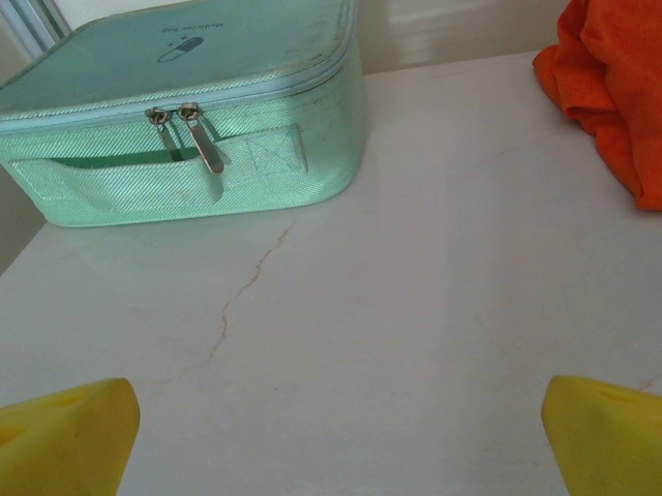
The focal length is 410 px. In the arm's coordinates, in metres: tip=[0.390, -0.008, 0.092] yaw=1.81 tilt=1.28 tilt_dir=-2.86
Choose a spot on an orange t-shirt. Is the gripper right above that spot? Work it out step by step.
Orange t-shirt: pixel (610, 93)
Spot straight below the gripper: below the image
Gap right in the image ≈ 0.172 m
Gap up in the image ≈ 0.209 m
Image right, in the arm's axes = (cos(yaw), sin(yaw)) = (cos(1.81), sin(1.81)) = (-0.237, 0.972)
Image up, in the arm's axes = (-sin(yaw), cos(yaw)) = (-0.972, -0.237)
Move = gap right · image right + gap up · image up = 0.172 · (-0.237, 0.972) + 0.209 · (-0.972, -0.237) = (-0.244, 0.118) m
Target = tip + move = (0.390, -0.008) + (-0.244, 0.118) = (0.146, 0.110) m
Length of the move = √((-0.244)² + 0.118²) = 0.271 m
Lined up (within 0.02 m)? 0.271 ≥ 0.02, so no
